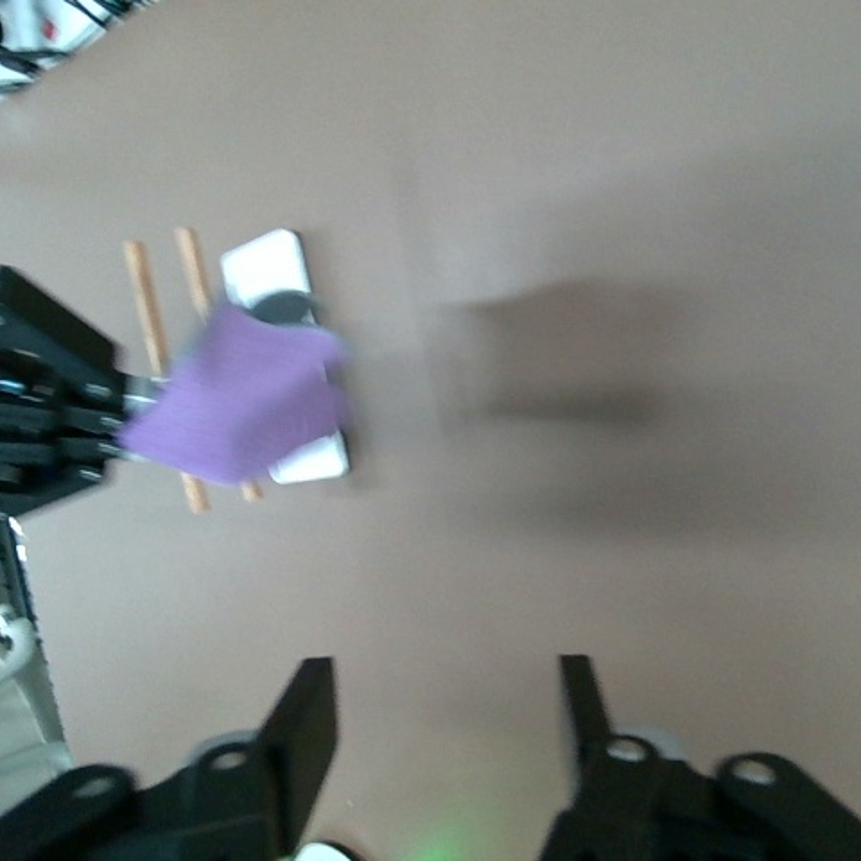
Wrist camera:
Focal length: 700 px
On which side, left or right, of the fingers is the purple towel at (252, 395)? Left.
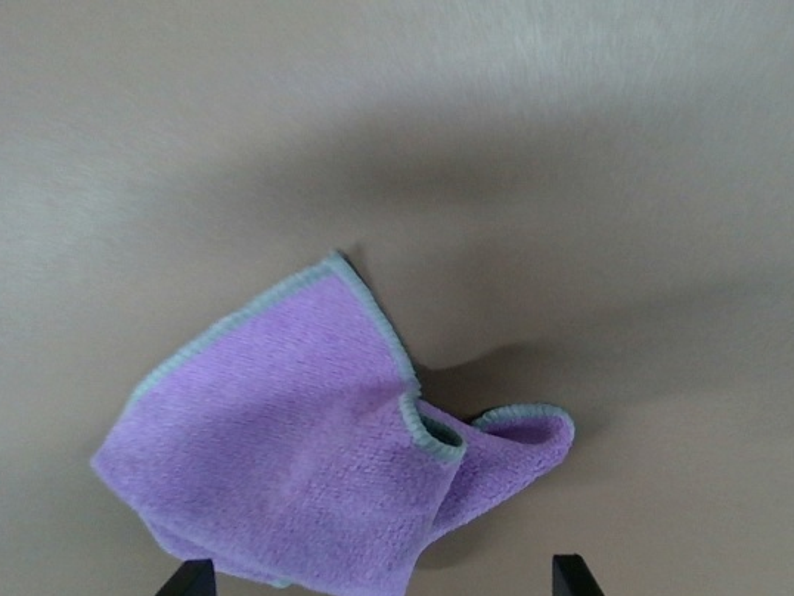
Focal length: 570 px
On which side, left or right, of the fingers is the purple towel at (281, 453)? Left.
